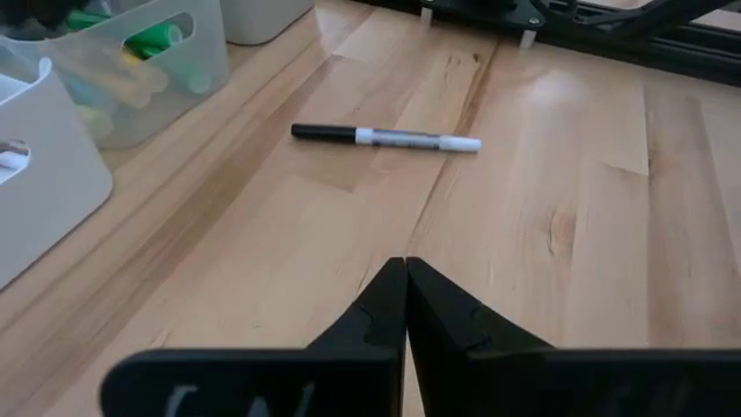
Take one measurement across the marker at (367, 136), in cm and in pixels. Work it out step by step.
Physical size ≈ 14.0 cm
Edges: (291, 130), (481, 145)
Size in the image = √((481 - 291)² + (145 - 130)²) = 191 px
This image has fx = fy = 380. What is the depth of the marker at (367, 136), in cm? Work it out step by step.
Depth = focal length × physical size / size in the image = 380 × 14.0 / 191 = 27.9 cm
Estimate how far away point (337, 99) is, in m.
0.31
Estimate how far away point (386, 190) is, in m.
0.25
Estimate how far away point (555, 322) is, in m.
0.20
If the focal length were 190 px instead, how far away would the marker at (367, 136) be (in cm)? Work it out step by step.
Depth = focal length × physical size / size in the image = 190 × 14.0 / 191 = 13.9 cm
